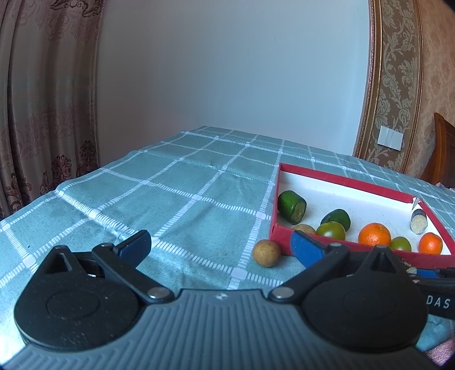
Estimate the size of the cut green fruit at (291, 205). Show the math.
Actual size ≈ 3.4 cm
Edge pixels: (283, 217), (299, 195)
Apparent size = √((299 − 283)² + (217 − 195)²) = 27 px
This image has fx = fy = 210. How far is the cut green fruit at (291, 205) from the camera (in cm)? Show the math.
Distance from the camera = focal length × actual size ÷ apparent size = 210 × 3.4 ÷ 27 = 26.4 cm
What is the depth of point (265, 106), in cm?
84.3
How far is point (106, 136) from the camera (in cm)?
92.7
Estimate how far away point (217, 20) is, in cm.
71.3
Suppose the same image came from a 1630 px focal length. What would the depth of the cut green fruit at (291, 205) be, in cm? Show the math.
Distance from the camera = focal length × actual size ÷ apparent size = 1630 × 3.4 ÷ 27 = 205.3 cm
